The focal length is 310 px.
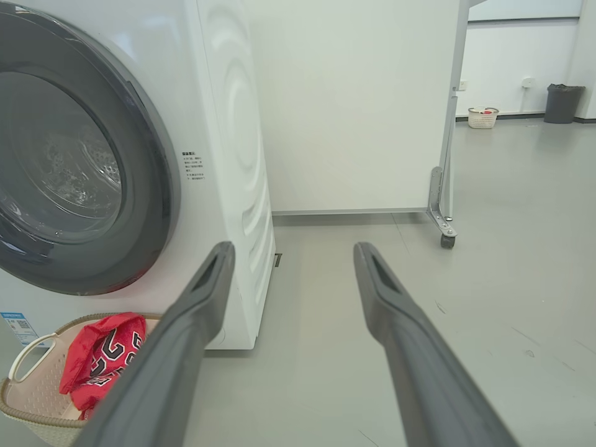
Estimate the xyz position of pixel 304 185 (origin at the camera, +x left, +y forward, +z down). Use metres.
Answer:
(-0.019, 1.099, -0.132)

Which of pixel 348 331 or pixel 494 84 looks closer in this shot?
pixel 348 331

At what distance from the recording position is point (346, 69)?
91.8cm

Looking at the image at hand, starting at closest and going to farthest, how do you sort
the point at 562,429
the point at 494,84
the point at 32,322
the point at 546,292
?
1. the point at 562,429
2. the point at 32,322
3. the point at 546,292
4. the point at 494,84

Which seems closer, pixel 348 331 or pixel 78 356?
pixel 78 356

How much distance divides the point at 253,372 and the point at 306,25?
91.2cm

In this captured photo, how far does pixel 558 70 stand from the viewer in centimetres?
294.8

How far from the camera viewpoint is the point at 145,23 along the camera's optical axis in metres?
0.390

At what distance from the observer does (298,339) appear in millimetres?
704

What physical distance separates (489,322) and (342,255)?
0.458m

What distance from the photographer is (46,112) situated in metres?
0.455

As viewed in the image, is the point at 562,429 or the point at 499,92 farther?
the point at 499,92

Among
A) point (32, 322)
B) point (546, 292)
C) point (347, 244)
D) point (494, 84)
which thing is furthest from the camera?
point (494, 84)

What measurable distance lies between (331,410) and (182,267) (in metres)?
0.382

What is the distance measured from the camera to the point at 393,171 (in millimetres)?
1043

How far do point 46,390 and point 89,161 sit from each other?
43.3cm

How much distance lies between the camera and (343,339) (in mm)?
692

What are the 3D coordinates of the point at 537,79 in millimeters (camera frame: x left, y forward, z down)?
(-2294, 3056, -1383)

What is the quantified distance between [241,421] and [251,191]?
1.573ft

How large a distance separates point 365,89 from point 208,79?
61.2 centimetres

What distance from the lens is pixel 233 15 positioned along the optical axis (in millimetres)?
598

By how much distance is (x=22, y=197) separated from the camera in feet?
1.721

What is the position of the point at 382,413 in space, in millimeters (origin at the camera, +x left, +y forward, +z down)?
(-152, 526, 342)
